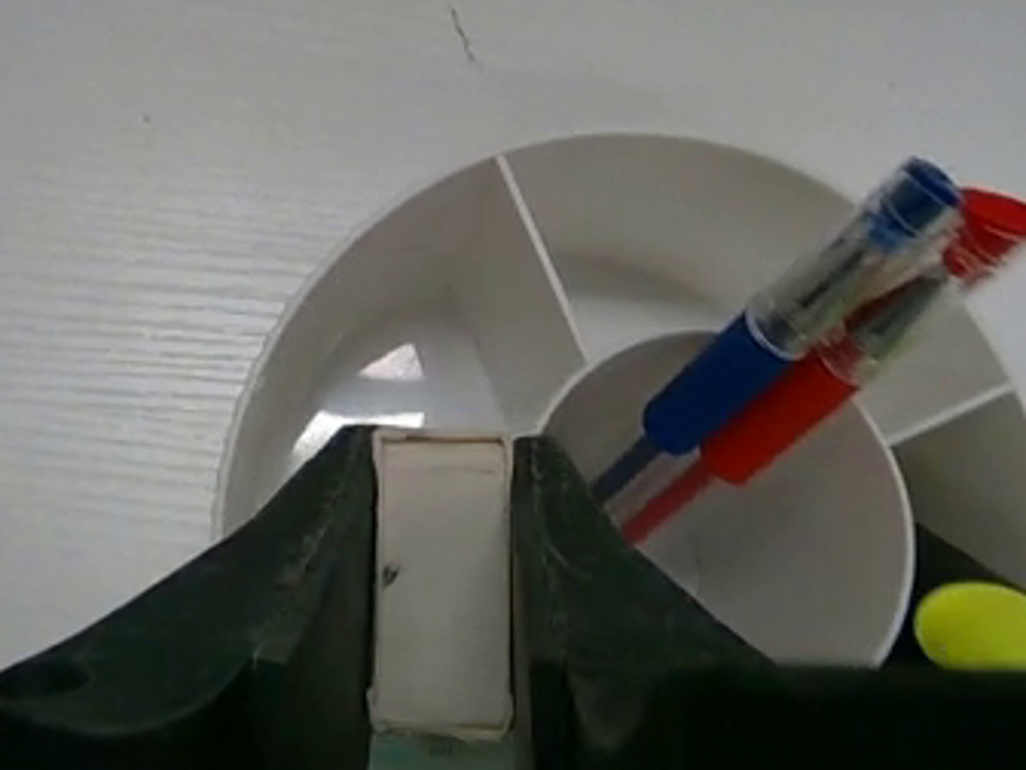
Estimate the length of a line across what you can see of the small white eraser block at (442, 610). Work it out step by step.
Real size ≈ 3.1 cm
Edge pixels: (440, 734), (447, 434)
Size in the image = √((447 − 440)² + (734 − 434)²) = 300 px
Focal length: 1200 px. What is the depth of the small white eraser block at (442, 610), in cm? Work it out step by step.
Depth = focal length × real size / size in the image = 1200 × 3.1 / 300 = 12.4 cm
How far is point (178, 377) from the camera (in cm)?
28.6
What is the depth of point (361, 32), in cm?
31.7
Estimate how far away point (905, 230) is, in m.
0.149
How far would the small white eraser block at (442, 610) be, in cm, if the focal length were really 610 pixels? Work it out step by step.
Depth = focal length × real size / size in the image = 610 × 3.1 / 300 = 6.3 cm
